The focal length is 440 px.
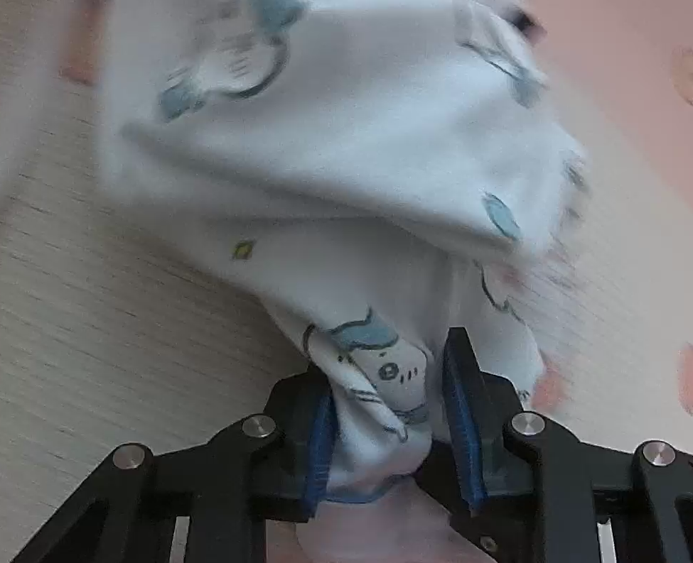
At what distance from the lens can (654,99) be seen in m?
0.32

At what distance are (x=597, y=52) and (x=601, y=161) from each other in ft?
0.37

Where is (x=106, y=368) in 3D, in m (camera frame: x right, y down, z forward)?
(-0.083, 0.032, 0.133)

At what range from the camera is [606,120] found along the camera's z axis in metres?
0.28

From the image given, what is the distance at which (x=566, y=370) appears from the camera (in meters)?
0.21

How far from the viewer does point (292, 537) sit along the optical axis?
145 mm

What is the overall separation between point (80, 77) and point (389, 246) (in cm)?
14.5

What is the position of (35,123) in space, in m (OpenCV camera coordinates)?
(-0.124, -0.056, 0.132)

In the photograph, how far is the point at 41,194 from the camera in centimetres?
13.1

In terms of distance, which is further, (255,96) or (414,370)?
(414,370)

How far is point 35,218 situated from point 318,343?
0.12 metres

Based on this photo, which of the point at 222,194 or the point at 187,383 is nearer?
the point at 222,194

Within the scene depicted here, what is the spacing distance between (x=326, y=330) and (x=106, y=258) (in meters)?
0.09

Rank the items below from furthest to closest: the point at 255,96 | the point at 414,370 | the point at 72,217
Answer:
the point at 72,217, the point at 414,370, the point at 255,96

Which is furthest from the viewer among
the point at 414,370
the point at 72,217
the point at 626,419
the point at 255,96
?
the point at 626,419

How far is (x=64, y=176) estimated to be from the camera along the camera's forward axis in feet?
0.45

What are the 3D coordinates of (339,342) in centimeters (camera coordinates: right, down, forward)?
(-0.2, 1.3, 9.6)

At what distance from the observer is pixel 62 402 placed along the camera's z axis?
125mm

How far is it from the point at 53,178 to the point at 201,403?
99 mm

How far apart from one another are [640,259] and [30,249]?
0.35 meters

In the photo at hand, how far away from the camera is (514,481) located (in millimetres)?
69

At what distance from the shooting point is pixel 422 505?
4.94 inches
